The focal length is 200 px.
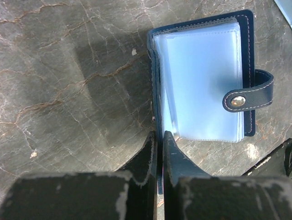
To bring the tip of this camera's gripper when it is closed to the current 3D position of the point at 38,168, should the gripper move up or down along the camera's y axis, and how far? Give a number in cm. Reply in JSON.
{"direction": "down", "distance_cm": 2.4}

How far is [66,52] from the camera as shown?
0.463 feet

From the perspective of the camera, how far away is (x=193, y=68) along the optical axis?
12.5 cm

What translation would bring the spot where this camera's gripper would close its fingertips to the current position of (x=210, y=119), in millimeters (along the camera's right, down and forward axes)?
(36, -12, -8)

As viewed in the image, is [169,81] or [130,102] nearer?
[169,81]

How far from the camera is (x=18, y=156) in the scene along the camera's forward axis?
142 millimetres

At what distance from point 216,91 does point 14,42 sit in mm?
130

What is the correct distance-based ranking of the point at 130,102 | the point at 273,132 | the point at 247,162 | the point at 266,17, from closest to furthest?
the point at 130,102
the point at 266,17
the point at 247,162
the point at 273,132

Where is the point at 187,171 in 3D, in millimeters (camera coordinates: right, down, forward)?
(16, 24, 76)

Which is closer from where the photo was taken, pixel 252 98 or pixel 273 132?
pixel 252 98

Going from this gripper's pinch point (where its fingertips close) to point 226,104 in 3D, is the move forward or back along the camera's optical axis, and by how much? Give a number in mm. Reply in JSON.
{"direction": "back", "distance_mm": 27}

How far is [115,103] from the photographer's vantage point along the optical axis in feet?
0.548

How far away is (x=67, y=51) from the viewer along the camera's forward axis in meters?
0.142

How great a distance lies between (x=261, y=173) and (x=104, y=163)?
0.291 m

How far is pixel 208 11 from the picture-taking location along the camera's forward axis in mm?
192

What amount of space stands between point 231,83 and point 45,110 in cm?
12.8

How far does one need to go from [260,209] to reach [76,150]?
15.1cm

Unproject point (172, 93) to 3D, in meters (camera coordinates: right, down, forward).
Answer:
(0.019, -0.012, 0.137)

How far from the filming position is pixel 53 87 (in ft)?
0.468

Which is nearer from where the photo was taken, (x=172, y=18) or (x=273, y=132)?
(x=172, y=18)

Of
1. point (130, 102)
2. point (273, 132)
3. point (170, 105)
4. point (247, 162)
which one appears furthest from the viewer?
point (273, 132)

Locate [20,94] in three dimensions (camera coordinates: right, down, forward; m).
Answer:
(-0.081, -0.010, 0.134)

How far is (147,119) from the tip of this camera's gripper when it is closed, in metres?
0.040

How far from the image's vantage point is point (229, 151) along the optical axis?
264 millimetres

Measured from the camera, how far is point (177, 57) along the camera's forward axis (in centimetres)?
12.3

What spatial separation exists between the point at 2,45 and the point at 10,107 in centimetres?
3.8

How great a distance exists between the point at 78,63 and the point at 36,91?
0.034m
